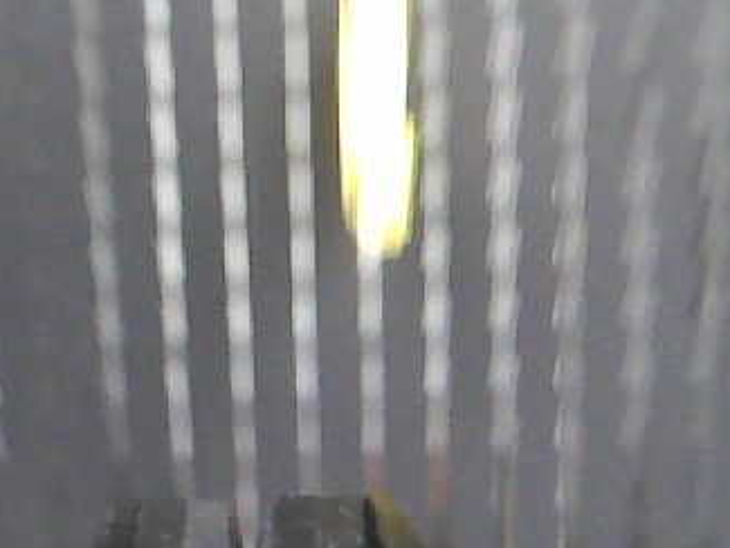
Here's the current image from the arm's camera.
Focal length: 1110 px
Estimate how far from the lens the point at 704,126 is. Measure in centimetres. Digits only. 27.3
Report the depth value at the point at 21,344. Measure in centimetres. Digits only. 27.2
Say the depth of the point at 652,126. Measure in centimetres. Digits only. 27.2
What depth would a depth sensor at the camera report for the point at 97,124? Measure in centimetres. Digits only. 26.1
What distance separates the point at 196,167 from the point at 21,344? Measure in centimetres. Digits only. 6.3
